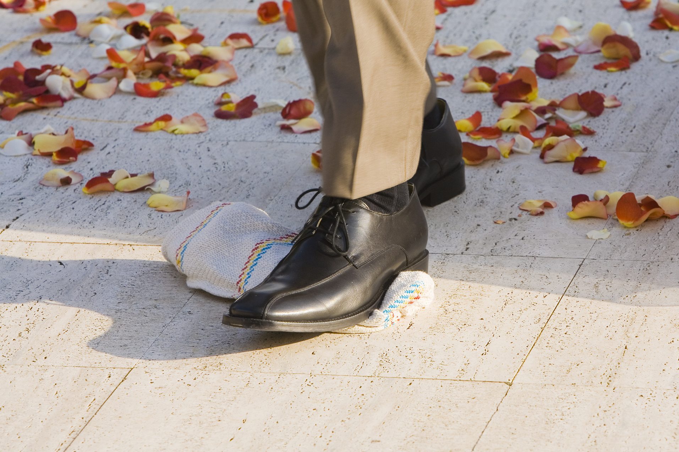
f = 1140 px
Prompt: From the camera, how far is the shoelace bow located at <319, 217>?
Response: 1.4 m

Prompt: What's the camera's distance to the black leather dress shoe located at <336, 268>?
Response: 1.4 m

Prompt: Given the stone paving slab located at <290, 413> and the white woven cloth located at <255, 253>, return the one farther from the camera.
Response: the white woven cloth

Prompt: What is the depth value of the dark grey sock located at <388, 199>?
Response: 1.5 m

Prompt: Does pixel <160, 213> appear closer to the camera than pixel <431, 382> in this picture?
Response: nope

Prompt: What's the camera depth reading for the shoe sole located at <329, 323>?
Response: 1.4 m

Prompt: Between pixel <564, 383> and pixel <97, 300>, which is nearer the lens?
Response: pixel <564, 383>

